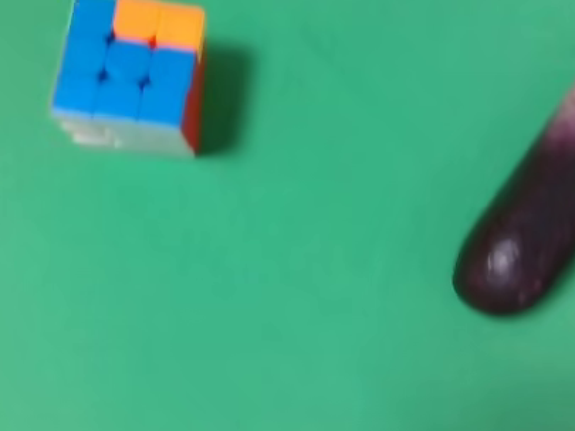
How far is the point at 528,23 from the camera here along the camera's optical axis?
43.9 cm

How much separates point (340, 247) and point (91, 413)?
13.8cm

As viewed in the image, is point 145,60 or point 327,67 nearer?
point 145,60

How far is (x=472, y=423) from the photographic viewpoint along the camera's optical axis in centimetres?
40.3

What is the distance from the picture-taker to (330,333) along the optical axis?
408 mm

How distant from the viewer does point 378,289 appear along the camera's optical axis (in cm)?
41.3

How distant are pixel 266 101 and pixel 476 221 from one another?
0.386 ft

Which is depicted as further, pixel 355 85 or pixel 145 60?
pixel 355 85

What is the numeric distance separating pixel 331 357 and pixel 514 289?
8.9 cm

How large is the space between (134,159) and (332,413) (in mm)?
153

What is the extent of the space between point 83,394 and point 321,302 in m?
0.12

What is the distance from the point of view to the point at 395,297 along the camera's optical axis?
0.41 meters

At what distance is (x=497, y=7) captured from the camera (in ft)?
1.45

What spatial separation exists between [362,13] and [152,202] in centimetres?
14.3

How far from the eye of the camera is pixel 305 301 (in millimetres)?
411

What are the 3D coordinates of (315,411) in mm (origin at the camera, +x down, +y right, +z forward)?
(90, 13, 402)

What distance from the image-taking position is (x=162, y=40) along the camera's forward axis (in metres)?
0.37

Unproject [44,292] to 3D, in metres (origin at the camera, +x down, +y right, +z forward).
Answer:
(0.037, -0.115, 0.408)

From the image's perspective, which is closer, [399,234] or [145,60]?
[145,60]

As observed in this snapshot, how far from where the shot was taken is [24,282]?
408 millimetres

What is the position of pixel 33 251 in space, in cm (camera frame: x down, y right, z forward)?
(1.7, -12.1, 41.1)
